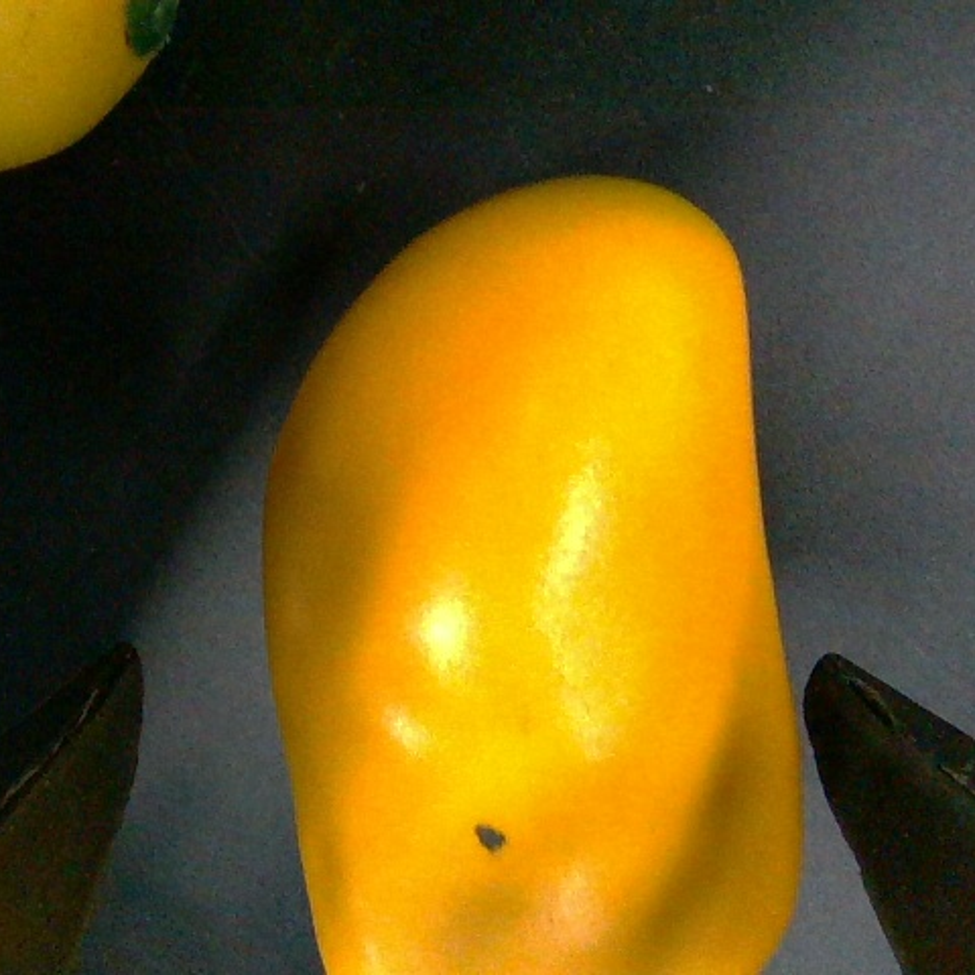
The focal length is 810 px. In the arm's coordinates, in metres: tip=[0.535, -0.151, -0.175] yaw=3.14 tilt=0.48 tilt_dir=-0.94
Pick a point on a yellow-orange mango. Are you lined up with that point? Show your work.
Yellow-orange mango: pixel (537, 592)
Spot straight below the gripper: (470, 678)
Offset right in the picture ≈ 0.011 m
Offset up in the picture ≈ 0.018 m
Picture right, in the arm's axes = (cos(yaw), sin(yaw)) = (cos(3.14), sin(3.14)) = (-1.000, 0.002)
Picture up, in the arm's axes = (-sin(yaw), cos(yaw)) = (-0.002, -1.000)
Move = offset right × picture right + offset up × picture up = 0.011 × (-1.000, 0.002) + 0.018 × (-0.002, -1.000) = (-0.011, -0.018) m
New position = tip + move = (0.535, -0.151) + (-0.011, -0.018) = (0.524, -0.169) m
Length of the move = √((-0.011)² + (-0.018)²) = 0.021 m
Lined up (within 0.02 m)? 0.021 ≥ 0.02, so no
